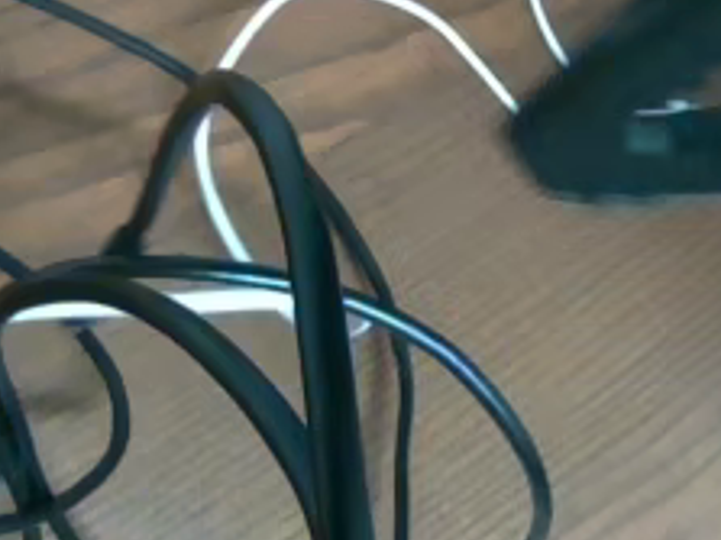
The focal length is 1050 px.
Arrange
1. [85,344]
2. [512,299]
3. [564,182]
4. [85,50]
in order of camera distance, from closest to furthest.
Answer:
[564,182] < [85,344] < [85,50] < [512,299]

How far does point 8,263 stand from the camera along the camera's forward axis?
0.29 m

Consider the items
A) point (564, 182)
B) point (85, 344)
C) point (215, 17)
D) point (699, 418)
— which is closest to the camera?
point (564, 182)

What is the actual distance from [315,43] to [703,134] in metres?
0.24

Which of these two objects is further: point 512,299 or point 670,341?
point 670,341

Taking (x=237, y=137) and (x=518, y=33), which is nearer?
(x=237, y=137)

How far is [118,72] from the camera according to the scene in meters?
0.32

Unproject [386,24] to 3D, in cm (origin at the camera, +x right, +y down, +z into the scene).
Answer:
(0.9, -8.4, 36.7)

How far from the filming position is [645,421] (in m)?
0.38

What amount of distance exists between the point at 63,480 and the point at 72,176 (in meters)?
0.09

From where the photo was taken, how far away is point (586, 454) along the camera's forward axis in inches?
14.22

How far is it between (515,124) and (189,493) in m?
0.20

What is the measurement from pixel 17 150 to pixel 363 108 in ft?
0.37

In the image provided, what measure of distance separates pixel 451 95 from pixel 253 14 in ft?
0.24

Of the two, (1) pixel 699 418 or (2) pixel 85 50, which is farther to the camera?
(1) pixel 699 418

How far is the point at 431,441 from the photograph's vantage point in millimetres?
337

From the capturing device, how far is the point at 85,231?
0.30 metres

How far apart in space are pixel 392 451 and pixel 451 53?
14.2 cm

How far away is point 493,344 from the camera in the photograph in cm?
35.5

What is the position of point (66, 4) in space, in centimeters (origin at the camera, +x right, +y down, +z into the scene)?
(-8.7, -7.8, 31.7)

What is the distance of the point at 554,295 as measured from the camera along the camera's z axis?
37.0cm

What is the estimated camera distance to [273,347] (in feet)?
1.06

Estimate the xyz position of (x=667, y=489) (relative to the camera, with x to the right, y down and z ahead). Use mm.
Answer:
(111, 79, 373)
